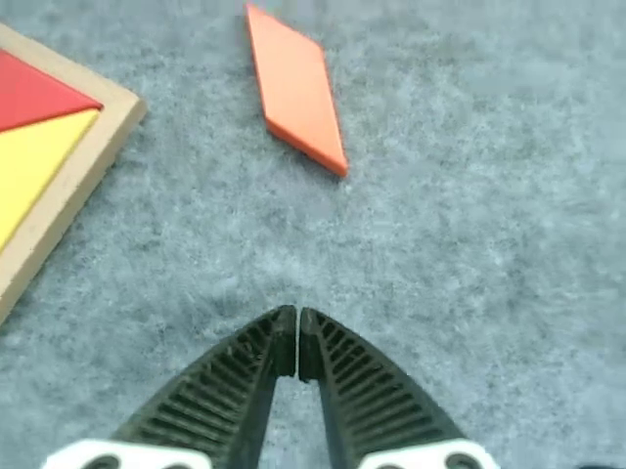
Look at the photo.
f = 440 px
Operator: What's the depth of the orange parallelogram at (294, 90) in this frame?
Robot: The depth is 16.1 centimetres.
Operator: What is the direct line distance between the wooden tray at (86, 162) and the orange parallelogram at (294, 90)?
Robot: That's roughly 7.8 centimetres.
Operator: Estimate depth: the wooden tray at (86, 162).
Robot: 15.7 centimetres, roughly.
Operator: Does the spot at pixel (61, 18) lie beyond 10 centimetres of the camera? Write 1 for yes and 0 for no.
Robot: 1
